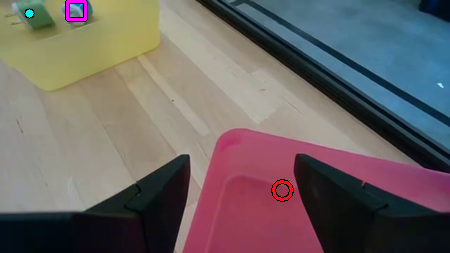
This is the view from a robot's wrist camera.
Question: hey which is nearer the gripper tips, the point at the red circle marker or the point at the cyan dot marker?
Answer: point at the red circle marker

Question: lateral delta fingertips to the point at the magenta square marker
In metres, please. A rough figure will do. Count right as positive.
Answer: -0.24

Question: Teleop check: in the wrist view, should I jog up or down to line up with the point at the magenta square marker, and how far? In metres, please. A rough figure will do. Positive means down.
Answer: -0.10

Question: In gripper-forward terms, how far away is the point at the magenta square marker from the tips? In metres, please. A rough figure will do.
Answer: 0.29

